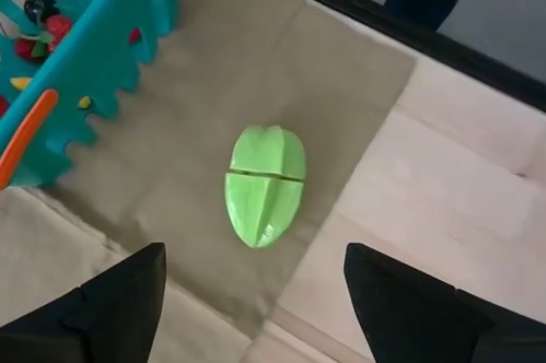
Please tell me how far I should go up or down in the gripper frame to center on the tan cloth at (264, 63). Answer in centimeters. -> Go 6.1cm up.
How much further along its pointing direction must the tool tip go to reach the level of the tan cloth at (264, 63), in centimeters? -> The tan cloth at (264, 63) is 19.1cm ahead.
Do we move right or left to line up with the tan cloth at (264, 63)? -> Hmm, right.
